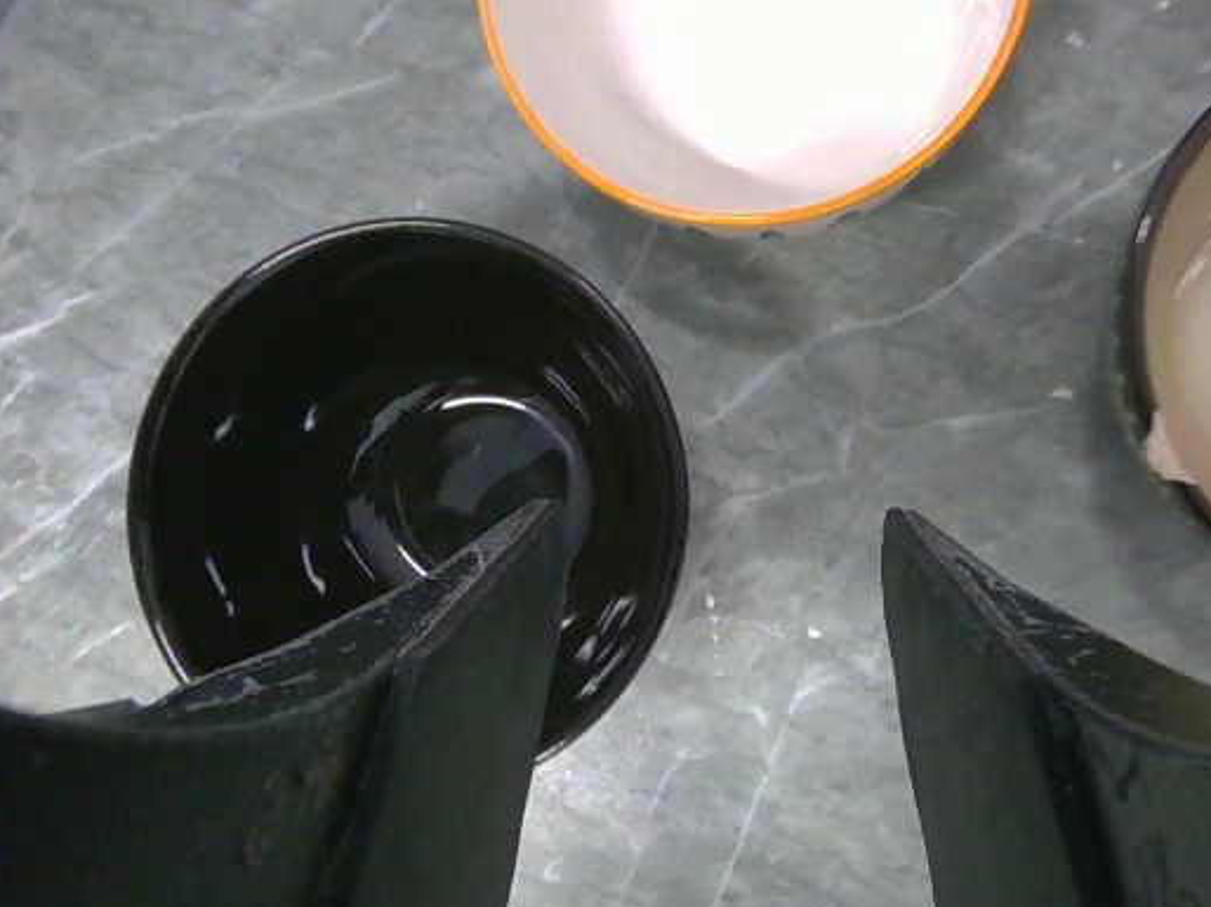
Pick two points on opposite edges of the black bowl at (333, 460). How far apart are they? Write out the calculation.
Actual size ≈ 10.9 cm
Edge pixels: (145, 414), (687, 527)
Size in the image = √((687 − 145)² + (527 − 414)²) = 554 px
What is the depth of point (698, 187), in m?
0.200
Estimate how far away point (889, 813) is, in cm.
22.3
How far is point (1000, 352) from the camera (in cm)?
22.6
